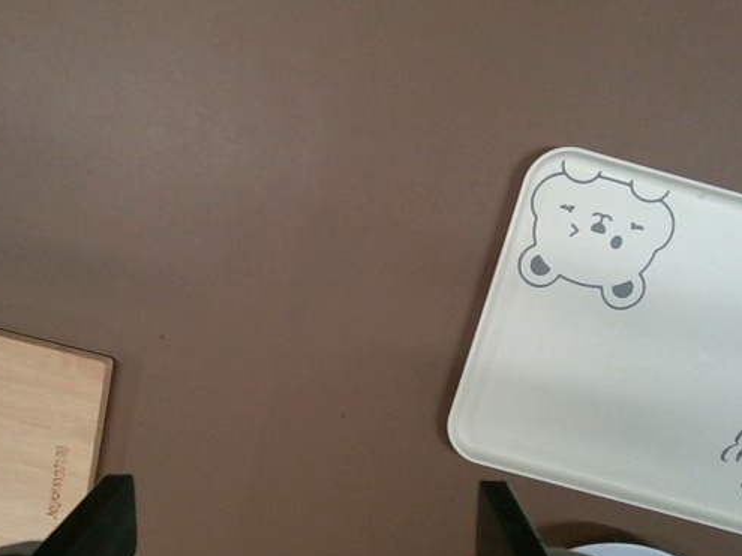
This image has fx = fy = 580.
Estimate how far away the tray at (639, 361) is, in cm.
47.9
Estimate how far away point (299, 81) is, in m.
0.455
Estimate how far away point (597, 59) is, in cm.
44.2
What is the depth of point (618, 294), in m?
0.468
